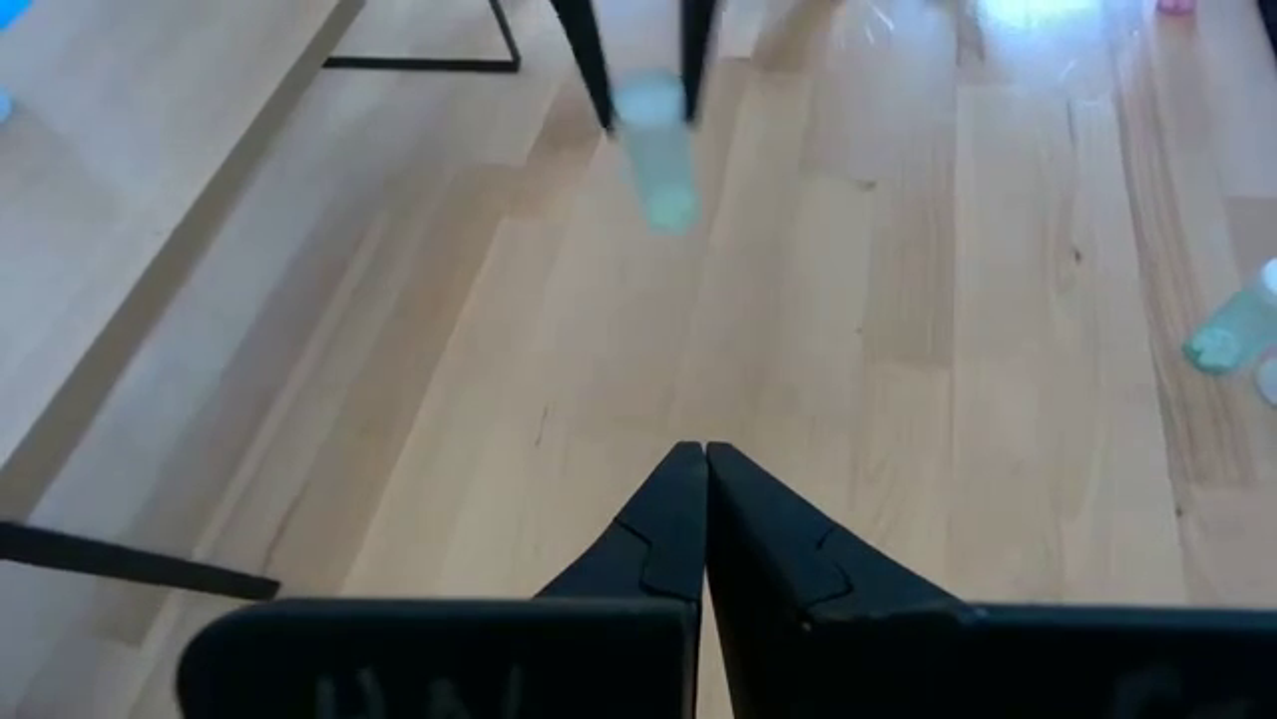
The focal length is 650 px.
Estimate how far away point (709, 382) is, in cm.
35.3
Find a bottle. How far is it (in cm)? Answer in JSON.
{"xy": [649, 106], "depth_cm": 22.6}
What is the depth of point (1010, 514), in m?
0.298
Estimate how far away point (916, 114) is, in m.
0.428
